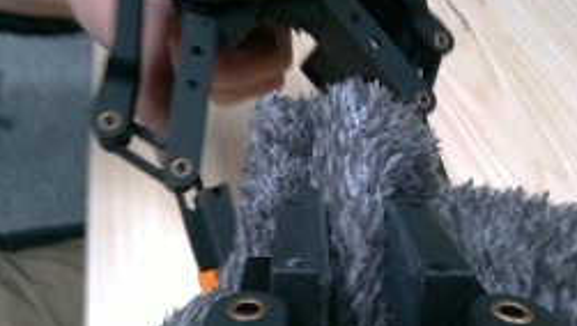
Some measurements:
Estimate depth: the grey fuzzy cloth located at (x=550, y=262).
Its depth is about 89 millimetres.

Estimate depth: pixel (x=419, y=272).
Its depth is about 68 millimetres.

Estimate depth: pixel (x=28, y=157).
Its depth is about 1195 millimetres.

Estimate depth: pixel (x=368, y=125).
Its depth is about 100 millimetres.

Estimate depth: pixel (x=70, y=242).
Its depth is about 393 millimetres.

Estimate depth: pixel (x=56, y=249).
Its depth is about 380 millimetres.

